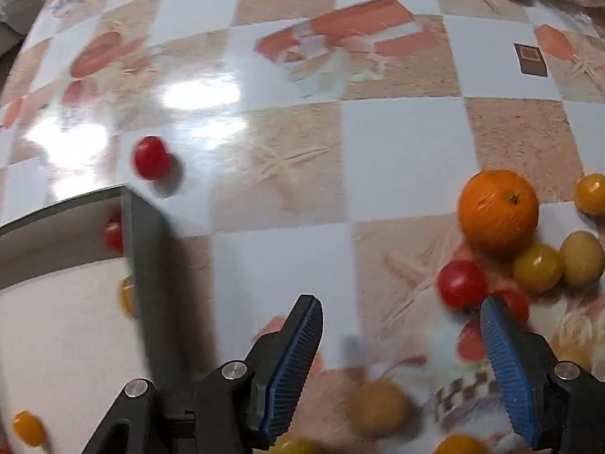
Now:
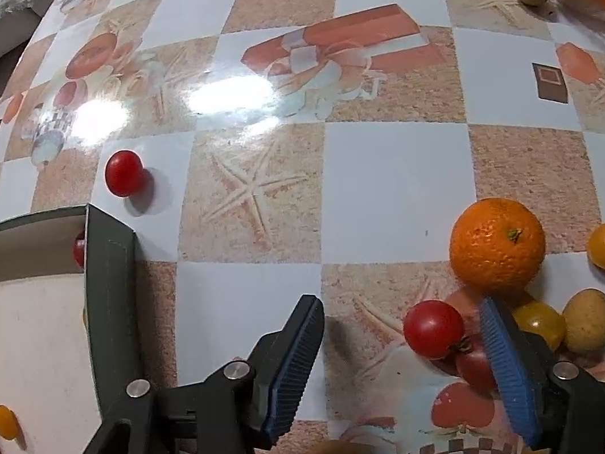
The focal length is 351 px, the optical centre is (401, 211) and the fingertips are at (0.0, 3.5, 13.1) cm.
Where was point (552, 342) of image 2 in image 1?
[555, 273]
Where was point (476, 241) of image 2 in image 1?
[482, 210]
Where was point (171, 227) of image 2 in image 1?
[201, 203]
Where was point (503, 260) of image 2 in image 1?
[506, 220]
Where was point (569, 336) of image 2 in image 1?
[567, 269]
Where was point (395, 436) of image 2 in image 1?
[427, 373]
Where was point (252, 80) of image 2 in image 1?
[267, 67]
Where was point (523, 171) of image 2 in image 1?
[514, 135]
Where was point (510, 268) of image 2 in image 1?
[511, 226]
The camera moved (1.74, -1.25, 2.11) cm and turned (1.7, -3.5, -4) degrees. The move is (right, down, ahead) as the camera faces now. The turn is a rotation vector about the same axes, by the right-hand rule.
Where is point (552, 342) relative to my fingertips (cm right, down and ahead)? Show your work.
In image 1: (555, 273)
Lens distortion: too large to triangulate
Estimated depth ≈ 11.6 cm
Right of the camera ≈ 5.6 cm
Down from the camera ≈ 4.9 cm
Offset = (right, down, depth) - fingertips = (5.6, 4.9, 11.6) - (0.0, 3.5, 13.1) = (5.6, 1.4, -1.5) cm
Between the fingers? no
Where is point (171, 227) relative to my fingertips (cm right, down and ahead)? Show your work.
In image 1: (201, 203)
Lens distortion: too large to triangulate
Estimated depth ≈ 13.2 cm
Right of the camera ≈ -10.3 cm
Down from the camera ≈ 0.7 cm
Offset = (right, down, depth) - fingertips = (-10.3, 0.7, 13.2) - (0.0, 3.5, 13.1) = (-10.3, -2.8, 0.1) cm
Between the fingers? no
